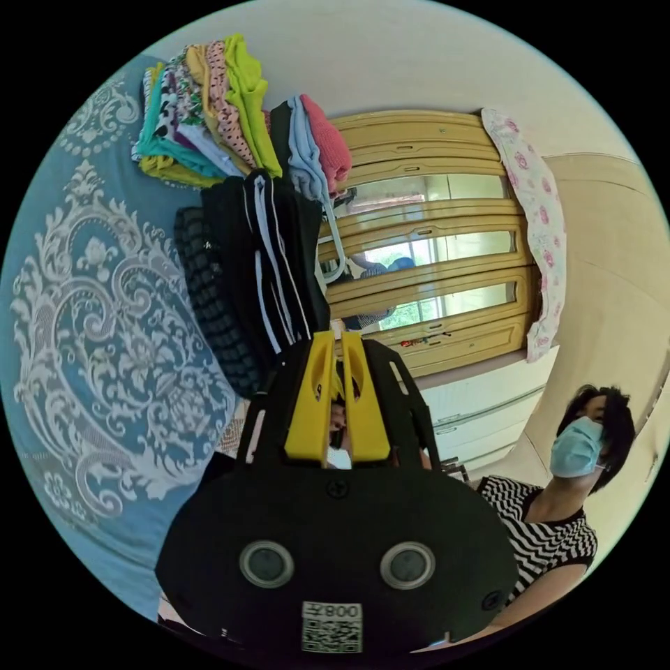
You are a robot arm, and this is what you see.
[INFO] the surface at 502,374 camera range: 153.8 cm
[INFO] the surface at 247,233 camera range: 27.6 cm
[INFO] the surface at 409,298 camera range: 137.0 cm
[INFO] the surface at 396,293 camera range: 136.1 cm
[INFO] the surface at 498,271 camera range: 117.7 cm
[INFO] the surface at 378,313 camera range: 149.5 cm
